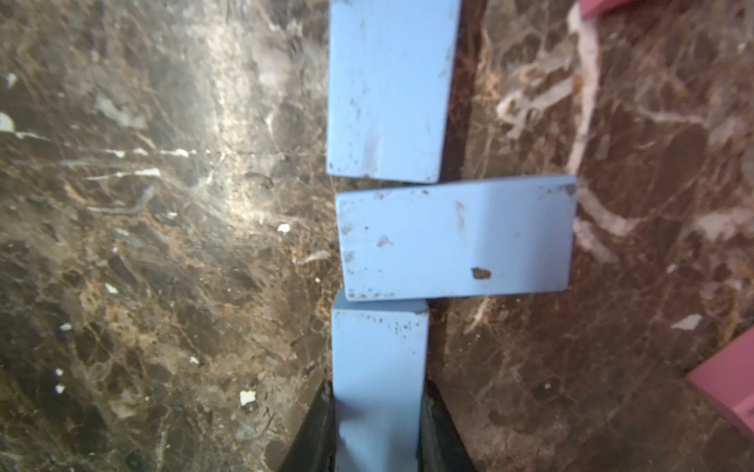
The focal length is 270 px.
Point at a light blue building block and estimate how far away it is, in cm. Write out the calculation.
Pixel: (381, 331)
Edges: (333, 380), (423, 380)
Size in the image = 423 - 333 = 90 px
Physical size ≈ 2.8 cm
Depth = focal length · physical size / size in the image = 270 · 2.8 / 90 = 8.4 cm
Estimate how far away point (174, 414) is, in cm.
10.7
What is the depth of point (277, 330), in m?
0.10
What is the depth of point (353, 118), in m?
0.06
